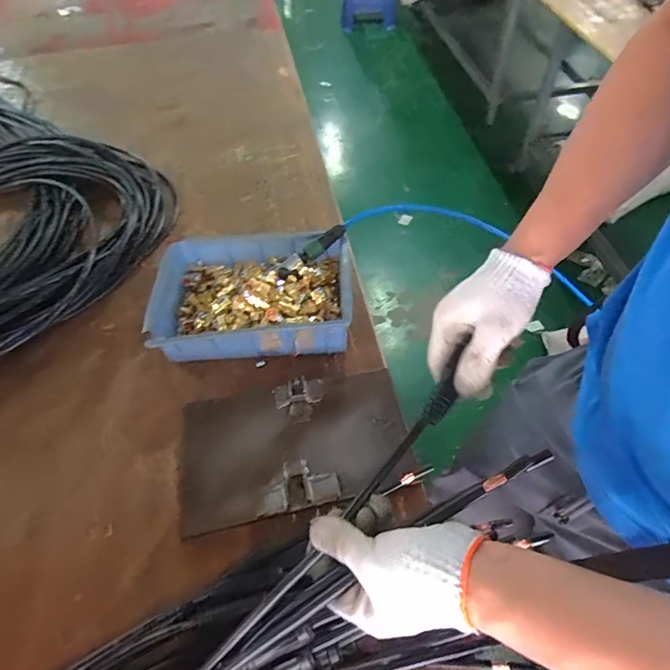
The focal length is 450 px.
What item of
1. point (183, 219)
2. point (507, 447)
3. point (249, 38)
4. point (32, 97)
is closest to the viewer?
point (507, 447)

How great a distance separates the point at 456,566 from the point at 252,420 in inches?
14.42

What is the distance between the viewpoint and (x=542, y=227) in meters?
0.399

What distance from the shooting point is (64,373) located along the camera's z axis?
67.8cm

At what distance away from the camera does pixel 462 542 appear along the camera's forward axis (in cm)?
32.8

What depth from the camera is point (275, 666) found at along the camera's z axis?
401mm

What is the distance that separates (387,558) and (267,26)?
177.9cm

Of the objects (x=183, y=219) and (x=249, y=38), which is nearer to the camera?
(x=183, y=219)

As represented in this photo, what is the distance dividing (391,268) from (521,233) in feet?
4.920

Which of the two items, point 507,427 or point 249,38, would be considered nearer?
point 507,427

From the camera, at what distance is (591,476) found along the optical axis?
0.438 m

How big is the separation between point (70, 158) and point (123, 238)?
1.044 feet

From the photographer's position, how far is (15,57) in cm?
157.3

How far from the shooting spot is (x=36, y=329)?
27.59 inches

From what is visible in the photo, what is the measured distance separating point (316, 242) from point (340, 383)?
235 mm

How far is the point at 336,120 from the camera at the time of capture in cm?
267.3

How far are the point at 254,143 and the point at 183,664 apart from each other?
1.028 m

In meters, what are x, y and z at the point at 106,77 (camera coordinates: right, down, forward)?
(-0.733, -0.828, 1.431)

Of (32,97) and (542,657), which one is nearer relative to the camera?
(542,657)

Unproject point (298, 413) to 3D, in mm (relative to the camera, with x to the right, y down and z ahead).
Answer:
(-51, 110, 618)

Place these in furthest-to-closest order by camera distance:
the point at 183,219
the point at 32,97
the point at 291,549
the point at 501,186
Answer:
the point at 501,186, the point at 32,97, the point at 183,219, the point at 291,549

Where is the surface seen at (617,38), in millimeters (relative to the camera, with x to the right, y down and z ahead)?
(1059, -1109, 1667)

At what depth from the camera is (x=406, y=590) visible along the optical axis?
0.319 metres
